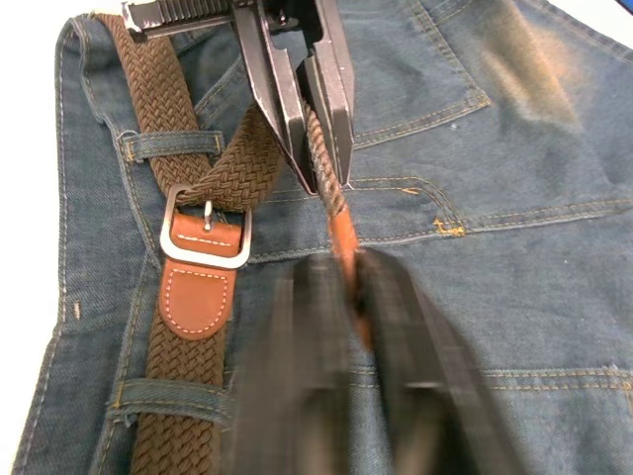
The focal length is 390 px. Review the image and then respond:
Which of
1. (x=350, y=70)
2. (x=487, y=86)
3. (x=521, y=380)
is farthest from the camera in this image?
(x=487, y=86)

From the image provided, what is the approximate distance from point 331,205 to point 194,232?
93 mm

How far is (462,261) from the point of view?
212mm

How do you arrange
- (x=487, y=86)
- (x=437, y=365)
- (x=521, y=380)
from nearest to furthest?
(x=437, y=365)
(x=521, y=380)
(x=487, y=86)

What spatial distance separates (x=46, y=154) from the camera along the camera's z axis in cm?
21.4

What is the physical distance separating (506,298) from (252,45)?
173mm

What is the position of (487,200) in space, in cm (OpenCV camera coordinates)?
(10.1, -1.9, 23.0)

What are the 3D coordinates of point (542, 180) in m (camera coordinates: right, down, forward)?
(0.141, -0.032, 0.241)

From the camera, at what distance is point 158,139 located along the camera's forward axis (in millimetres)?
203

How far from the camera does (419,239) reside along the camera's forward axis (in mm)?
214

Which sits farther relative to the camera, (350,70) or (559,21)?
(559,21)

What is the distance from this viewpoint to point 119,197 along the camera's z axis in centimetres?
20.5

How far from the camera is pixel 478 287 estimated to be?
0.679 ft

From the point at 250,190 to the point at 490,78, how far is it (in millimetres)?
203

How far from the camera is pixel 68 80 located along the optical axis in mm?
232

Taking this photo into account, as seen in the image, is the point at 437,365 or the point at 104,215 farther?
the point at 104,215

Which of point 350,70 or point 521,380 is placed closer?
point 350,70

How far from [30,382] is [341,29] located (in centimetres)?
18.6

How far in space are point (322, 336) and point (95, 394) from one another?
0.139m

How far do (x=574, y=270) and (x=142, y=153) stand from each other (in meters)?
0.240

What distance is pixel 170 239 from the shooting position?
173mm

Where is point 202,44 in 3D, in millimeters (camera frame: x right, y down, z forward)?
(-71, -118, 245)

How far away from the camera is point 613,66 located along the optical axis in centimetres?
30.7
